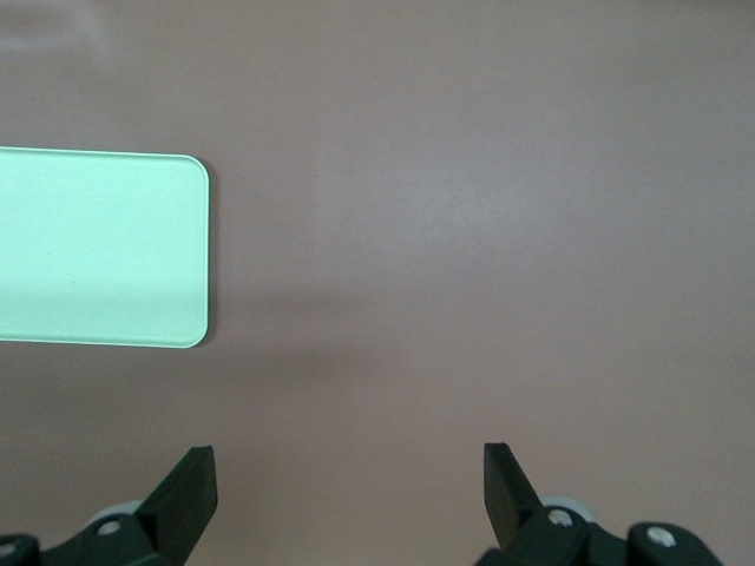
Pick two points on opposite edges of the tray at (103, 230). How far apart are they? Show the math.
Real size ≈ 26.6 cm
Edges: (99, 343), (107, 152)
Size in the image = sqrt((107 - 99)^2 + (343 - 152)^2) = 191 px
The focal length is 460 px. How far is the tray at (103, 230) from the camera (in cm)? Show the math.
Distance = focal length * real size / size in the image = 460 * 26.6 / 191 = 64.1 cm
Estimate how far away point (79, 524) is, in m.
0.670
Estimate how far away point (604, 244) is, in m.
0.634
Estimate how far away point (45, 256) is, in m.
0.629
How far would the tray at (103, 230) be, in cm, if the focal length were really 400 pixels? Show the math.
Distance = focal length * real size / size in the image = 400 * 26.6 / 191 = 55.7 cm
